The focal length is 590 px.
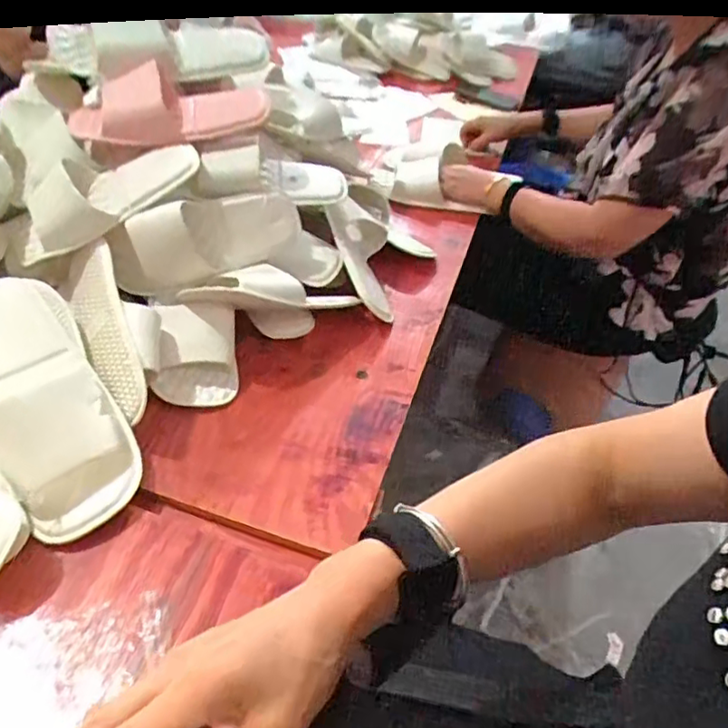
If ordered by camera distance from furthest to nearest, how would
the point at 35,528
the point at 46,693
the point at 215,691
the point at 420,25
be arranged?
the point at 420,25 → the point at 35,528 → the point at 46,693 → the point at 215,691

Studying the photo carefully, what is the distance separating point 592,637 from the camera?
1.012m

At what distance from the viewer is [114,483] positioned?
1.769 ft

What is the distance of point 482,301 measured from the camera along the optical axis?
1.073 meters

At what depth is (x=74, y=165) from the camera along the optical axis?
0.638 m

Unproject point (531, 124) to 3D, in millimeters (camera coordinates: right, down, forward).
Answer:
(324, -461, 1134)

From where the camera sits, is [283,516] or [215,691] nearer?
[215,691]

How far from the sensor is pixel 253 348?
0.689m

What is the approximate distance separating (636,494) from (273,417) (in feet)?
1.311

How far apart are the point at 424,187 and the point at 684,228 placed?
39.7 centimetres

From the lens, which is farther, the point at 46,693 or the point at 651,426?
the point at 46,693

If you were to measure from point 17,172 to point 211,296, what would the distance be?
295mm

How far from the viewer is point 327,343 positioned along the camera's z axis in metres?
0.724

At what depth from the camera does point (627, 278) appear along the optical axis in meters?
0.966

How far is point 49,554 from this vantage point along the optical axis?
19.88 inches

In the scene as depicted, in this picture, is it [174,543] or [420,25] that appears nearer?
[174,543]

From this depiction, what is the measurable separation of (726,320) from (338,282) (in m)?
1.274

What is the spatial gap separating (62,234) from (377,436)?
15.77 inches

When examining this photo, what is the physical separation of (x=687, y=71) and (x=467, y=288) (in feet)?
1.451

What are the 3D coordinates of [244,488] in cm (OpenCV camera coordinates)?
(-11.6, 12.1, 57.0)

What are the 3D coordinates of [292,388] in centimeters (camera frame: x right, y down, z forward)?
(-8.2, 2.9, 67.6)

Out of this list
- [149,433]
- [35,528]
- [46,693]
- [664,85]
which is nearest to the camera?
[46,693]

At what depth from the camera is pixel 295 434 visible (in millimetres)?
626
